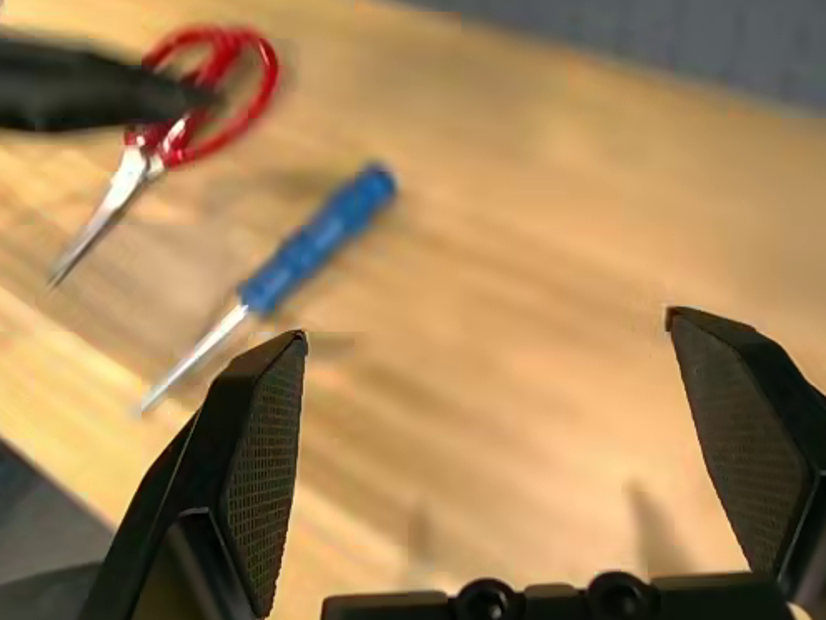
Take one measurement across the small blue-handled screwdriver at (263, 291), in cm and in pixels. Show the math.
True size ≈ 15.6 cm
Opposite edges: (140, 407), (388, 175)
Apparent size = √((388 − 140)² + (407 − 175)²) = 340 px
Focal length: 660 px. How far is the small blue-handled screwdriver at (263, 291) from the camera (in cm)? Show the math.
Depth = focal length × true size / apparent size = 660 × 15.6 / 340 = 30.3 cm
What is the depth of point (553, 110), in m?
0.327
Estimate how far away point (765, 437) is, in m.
0.090
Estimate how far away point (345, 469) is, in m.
0.269
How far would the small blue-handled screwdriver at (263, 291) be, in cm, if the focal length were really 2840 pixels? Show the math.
Depth = focal length × true size / apparent size = 2840 × 15.6 / 340 = 130.3 cm
